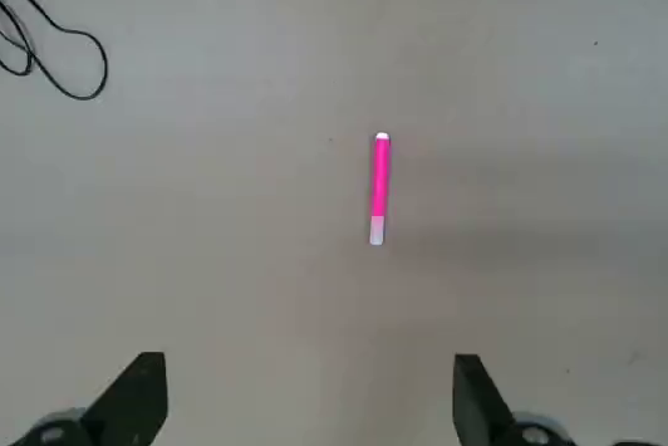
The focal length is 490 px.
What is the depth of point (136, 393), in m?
0.12
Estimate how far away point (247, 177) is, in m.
0.59
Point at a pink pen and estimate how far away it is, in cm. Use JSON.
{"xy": [382, 140], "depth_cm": 56.7}
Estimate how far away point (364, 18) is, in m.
0.55
